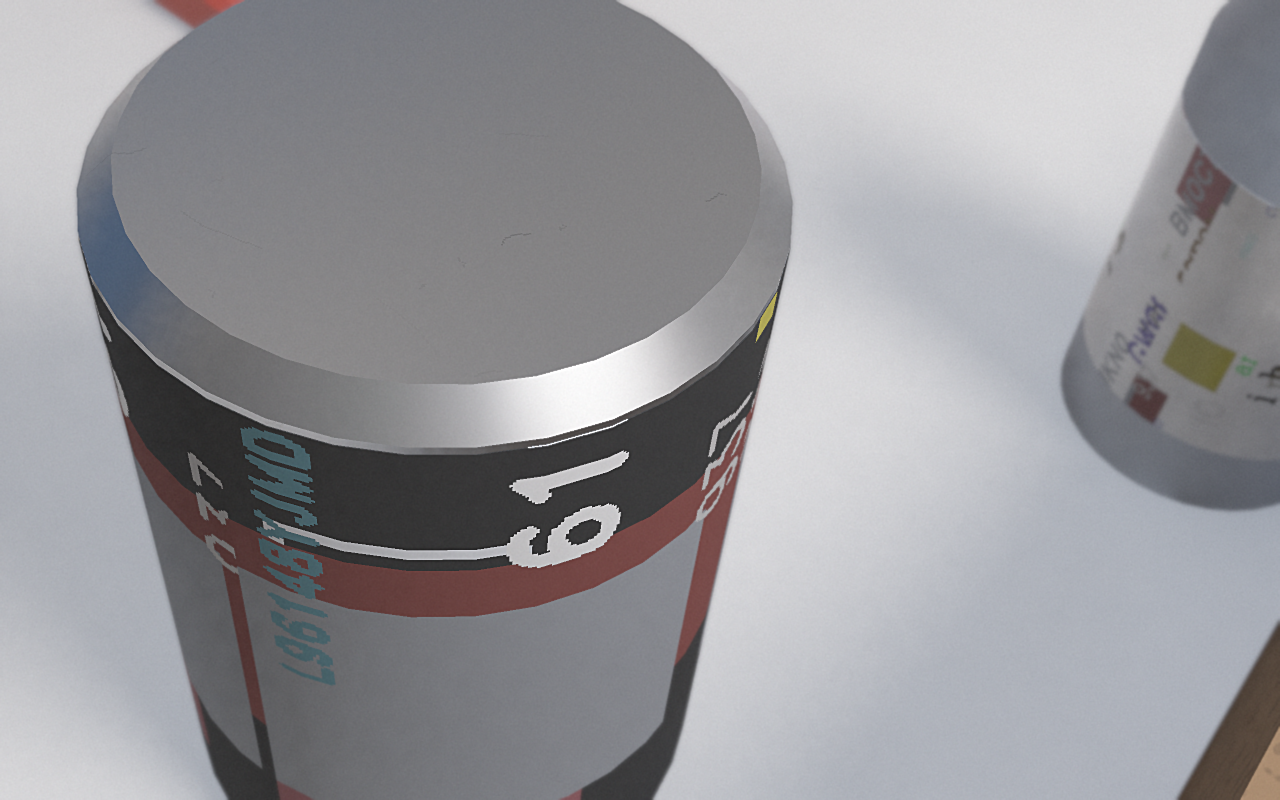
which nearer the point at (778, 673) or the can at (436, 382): the can at (436, 382)
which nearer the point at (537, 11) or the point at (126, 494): the point at (537, 11)
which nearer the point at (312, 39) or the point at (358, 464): the point at (358, 464)
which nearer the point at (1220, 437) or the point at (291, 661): the point at (291, 661)
